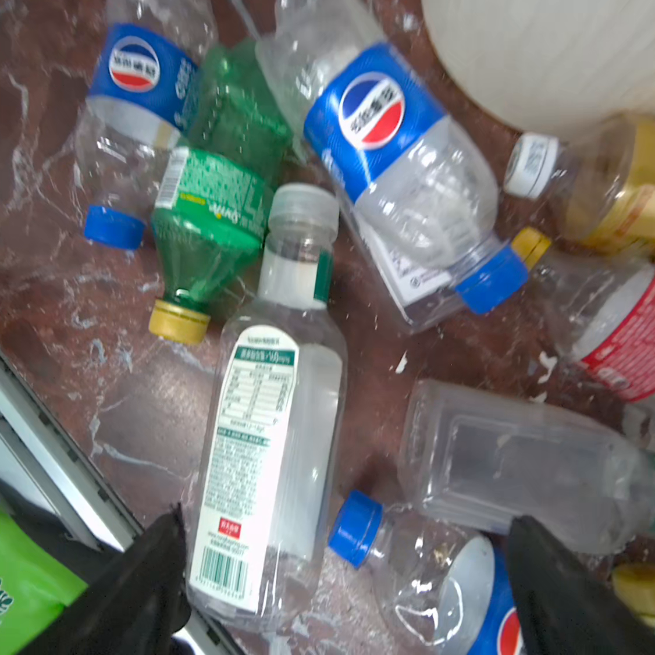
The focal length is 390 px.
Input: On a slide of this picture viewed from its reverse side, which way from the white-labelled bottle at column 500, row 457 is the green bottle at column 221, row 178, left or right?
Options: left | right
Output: right
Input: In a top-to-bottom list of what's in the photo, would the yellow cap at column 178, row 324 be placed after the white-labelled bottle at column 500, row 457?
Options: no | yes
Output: no
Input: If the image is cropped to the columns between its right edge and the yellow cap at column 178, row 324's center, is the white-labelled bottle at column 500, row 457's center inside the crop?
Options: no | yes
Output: yes
